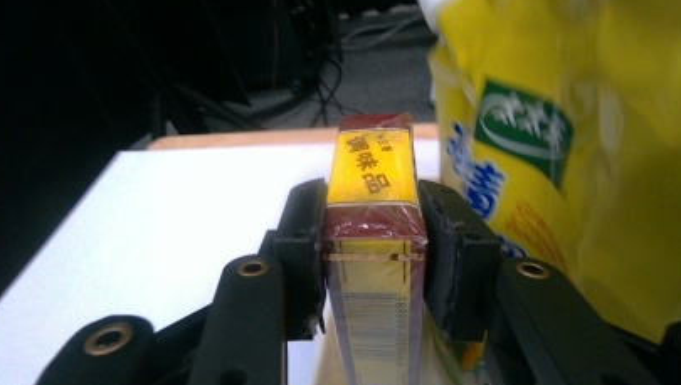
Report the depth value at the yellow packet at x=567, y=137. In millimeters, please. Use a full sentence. The camera sees the yellow packet at x=567, y=137 at a depth of 84 mm.
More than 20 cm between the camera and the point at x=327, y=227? No
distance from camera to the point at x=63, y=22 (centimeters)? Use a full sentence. Looking through the camera, the point at x=63, y=22 is about 101.6 cm away.
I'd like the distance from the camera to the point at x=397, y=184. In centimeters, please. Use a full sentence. Measured from the camera, the point at x=397, y=184 is 9.6 cm away.
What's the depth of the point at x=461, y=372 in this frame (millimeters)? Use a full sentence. The point at x=461, y=372 is at a depth of 161 mm.
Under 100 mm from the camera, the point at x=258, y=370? Yes
